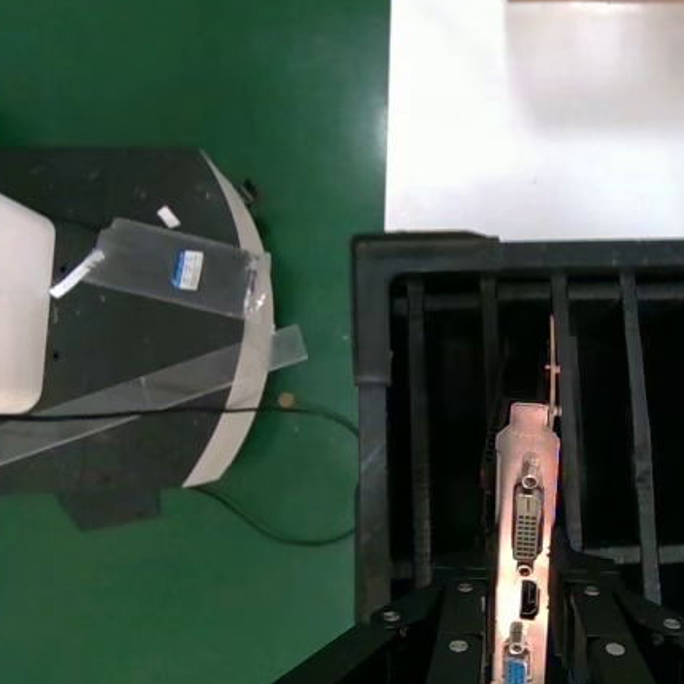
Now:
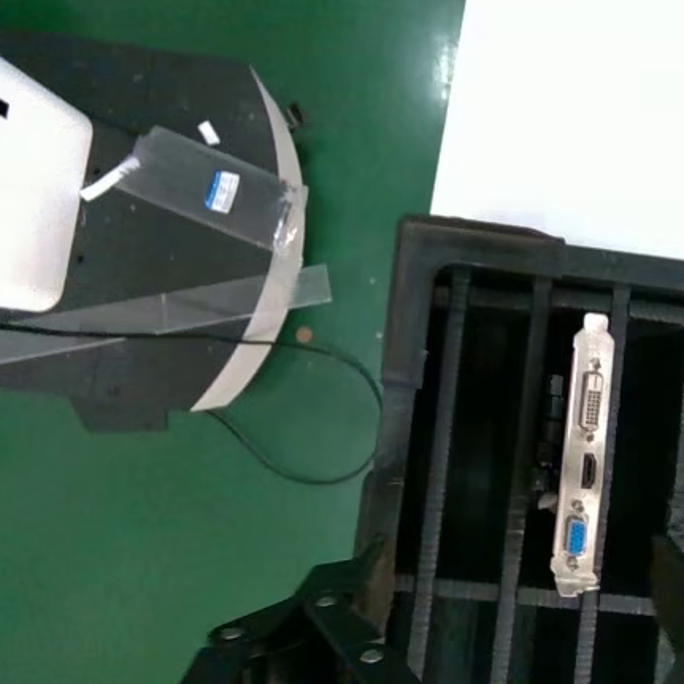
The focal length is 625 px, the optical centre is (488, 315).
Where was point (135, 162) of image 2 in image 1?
[100, 255]
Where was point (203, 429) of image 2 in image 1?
[198, 508]
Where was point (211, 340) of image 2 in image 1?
[195, 413]
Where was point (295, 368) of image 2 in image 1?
[282, 433]
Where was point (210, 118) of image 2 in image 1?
[167, 203]
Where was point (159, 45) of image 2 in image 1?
[109, 144]
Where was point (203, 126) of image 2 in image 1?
[162, 211]
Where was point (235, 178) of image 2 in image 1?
[199, 255]
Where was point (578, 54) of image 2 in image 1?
[496, 88]
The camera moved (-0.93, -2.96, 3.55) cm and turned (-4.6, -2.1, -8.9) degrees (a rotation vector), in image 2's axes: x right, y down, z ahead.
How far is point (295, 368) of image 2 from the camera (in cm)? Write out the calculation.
Match in image 1: (282, 433)
Lens distortion: small
With the camera's turn undone = (282, 433) rotated by (4.6, 2.1, 8.9) degrees = (297, 350)
Disparity in y = 350 − 368 = -18 px
Pixels from centre = 350 − 315 = 35 px
Depth = (focal length × move down − pixels from centre × move ahead) ÷ disparity = (625 × (-2.96) − 35 × 3.55) ÷ (-18) = (-1850 − 124.25) ÷ (-18) = -1974.25 ÷ (-18) = 109.7 cm
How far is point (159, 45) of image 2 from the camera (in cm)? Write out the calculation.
Match in image 1: (109, 144)
Lens distortion: small
With the camera's turn undone = (109, 144) rotated by (4.6, 2.1, 8.9) degrees = (164, 37)
Disparity in y = 37 − 45 = -8 px, too small to triangulate
Estimated depth ≈ 111.2 cm
